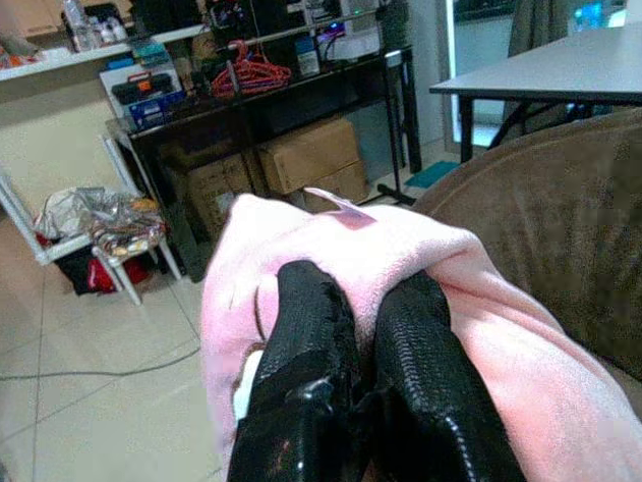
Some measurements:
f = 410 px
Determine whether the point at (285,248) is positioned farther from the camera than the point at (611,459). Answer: yes
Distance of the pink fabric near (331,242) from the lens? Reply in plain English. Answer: The depth is 3.9 inches.
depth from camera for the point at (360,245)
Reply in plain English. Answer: The point at (360,245) sits about 3.6 inches away.
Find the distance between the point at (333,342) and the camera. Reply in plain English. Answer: Estimated at 2.6 inches.
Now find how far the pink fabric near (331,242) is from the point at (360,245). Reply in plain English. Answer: Looks like 0.4 inches.
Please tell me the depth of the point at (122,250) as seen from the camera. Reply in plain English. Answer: I'd estimate 66.4 inches.
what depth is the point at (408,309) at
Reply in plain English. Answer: The point at (408,309) sits about 2.9 inches away.
